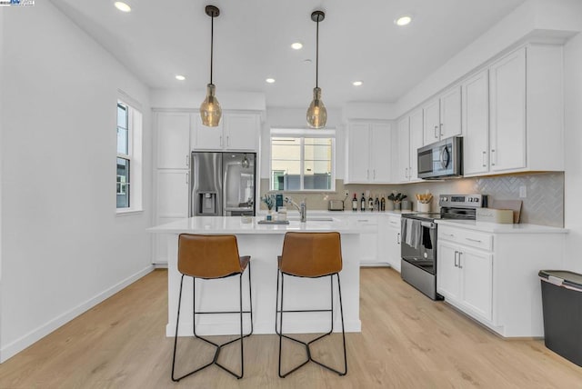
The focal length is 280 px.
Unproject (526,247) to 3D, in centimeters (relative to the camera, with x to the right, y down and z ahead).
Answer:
(198, 45, 234)

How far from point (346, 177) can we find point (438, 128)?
1765mm

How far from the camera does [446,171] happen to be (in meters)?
3.36

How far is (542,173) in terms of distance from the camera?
2.54m

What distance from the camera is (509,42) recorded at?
8.03 ft

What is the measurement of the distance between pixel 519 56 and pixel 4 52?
4.08 meters

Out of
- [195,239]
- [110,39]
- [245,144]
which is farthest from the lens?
[245,144]

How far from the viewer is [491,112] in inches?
109

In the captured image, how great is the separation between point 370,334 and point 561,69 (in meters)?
2.79

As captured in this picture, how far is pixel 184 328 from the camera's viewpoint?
2.35 metres

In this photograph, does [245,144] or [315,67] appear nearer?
[315,67]

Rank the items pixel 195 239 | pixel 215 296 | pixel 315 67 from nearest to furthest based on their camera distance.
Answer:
1. pixel 195 239
2. pixel 215 296
3. pixel 315 67

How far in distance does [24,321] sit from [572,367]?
4.02 meters

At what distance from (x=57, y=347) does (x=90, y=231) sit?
1128 millimetres

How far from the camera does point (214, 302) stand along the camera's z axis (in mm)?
2359

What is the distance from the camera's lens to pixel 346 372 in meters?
1.88

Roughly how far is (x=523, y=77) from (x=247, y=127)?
3.40 meters

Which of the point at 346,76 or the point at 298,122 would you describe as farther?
the point at 298,122

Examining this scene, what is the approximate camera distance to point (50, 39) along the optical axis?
2.39 metres

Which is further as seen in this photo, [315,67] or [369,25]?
[315,67]

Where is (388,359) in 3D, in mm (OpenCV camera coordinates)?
(716, 1209, 2049)

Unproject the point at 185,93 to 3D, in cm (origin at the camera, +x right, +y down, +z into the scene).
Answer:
(-164, -158, 437)

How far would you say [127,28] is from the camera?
8.94ft
